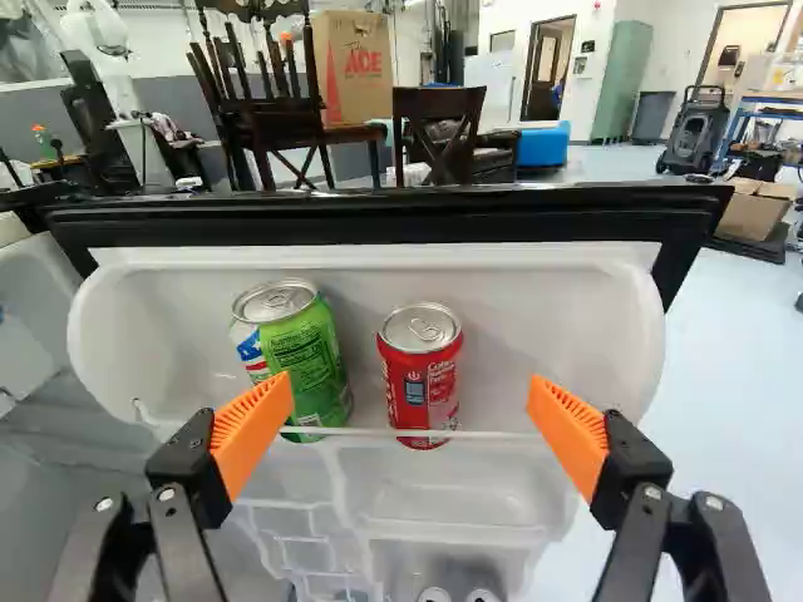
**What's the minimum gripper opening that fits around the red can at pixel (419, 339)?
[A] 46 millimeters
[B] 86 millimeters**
A

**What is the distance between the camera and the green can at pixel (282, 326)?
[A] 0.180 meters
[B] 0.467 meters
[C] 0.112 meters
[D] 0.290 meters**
A

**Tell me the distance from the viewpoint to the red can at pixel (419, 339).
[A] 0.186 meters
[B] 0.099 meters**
A

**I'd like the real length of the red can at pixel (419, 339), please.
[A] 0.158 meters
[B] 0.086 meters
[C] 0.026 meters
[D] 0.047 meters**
B

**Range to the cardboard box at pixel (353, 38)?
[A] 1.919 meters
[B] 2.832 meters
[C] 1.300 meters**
A

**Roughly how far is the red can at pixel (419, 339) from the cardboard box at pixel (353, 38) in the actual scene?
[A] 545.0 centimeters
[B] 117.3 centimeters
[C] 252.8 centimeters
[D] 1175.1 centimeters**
C

